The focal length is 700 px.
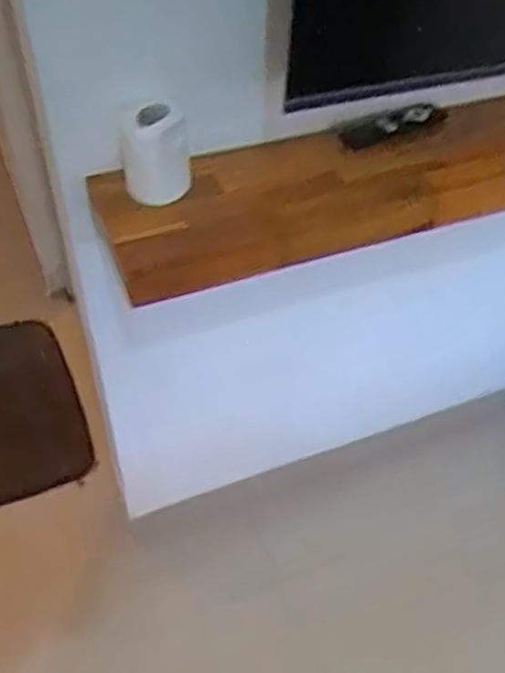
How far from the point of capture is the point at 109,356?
135.2 centimetres

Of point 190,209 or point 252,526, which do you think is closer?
point 190,209

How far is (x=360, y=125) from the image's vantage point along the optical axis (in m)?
0.978

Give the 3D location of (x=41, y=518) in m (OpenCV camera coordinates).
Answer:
(-0.478, 0.414, 1.604)

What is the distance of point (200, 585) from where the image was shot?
5.206ft

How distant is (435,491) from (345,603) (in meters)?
0.326

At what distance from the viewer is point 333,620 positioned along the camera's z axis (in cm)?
157.1

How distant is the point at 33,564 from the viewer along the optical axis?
5.264 feet

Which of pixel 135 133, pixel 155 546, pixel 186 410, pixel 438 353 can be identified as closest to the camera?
pixel 135 133

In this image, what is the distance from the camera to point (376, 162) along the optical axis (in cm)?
91.7

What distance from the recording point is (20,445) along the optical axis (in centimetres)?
167.4

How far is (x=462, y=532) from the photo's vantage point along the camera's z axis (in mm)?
1568

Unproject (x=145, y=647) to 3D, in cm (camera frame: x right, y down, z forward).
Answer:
(-23.9, 69.5, 156.9)

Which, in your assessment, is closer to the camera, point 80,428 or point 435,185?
point 435,185

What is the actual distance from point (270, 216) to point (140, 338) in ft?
1.769

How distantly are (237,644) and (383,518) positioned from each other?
16.93 inches

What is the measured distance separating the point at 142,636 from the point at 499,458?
915 millimetres

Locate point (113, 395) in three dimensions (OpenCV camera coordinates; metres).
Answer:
(-0.279, 0.119, 1.422)

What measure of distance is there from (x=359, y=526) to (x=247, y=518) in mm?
254

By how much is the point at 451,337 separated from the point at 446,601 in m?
0.636

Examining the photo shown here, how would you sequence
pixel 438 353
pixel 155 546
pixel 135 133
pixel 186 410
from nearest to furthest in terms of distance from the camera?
1. pixel 135 133
2. pixel 186 410
3. pixel 155 546
4. pixel 438 353

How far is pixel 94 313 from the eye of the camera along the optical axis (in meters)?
1.280
